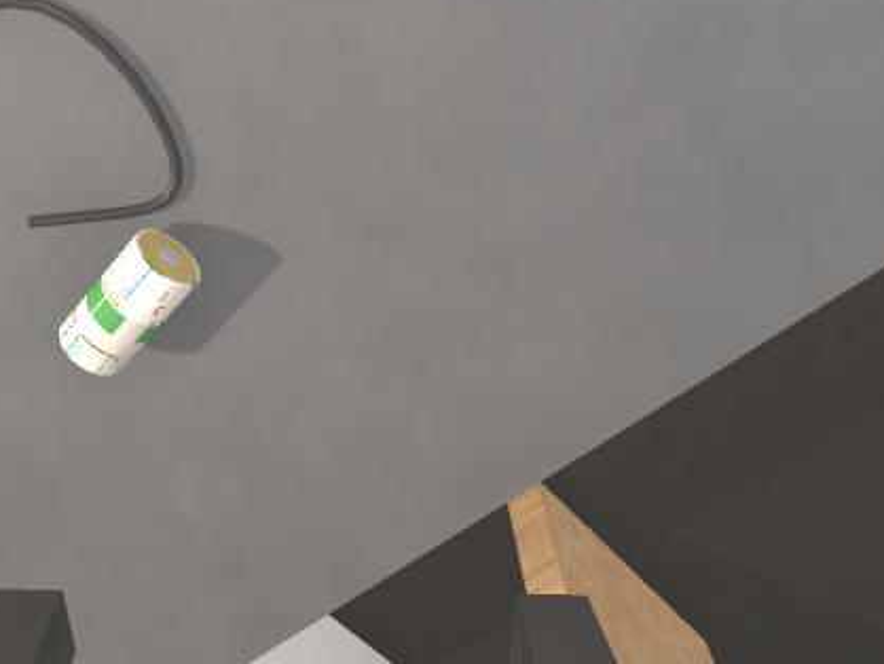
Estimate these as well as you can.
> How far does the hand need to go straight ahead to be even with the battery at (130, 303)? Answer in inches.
Roughly 8.8 inches.
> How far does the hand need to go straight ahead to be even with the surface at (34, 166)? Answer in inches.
Roughly 10.1 inches.
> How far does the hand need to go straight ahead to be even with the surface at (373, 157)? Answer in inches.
Roughly 10.1 inches.
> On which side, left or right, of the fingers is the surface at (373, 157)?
Right.
